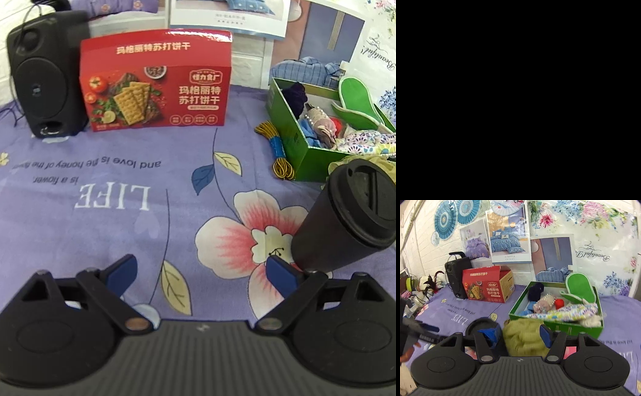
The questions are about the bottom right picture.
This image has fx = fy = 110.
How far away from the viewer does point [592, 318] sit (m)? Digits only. 0.229
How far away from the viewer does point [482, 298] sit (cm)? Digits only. 52.7
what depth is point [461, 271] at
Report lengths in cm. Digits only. 51.8
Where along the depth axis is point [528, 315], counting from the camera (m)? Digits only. 0.317
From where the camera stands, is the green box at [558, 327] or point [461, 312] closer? green box at [558, 327]
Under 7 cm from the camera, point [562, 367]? yes
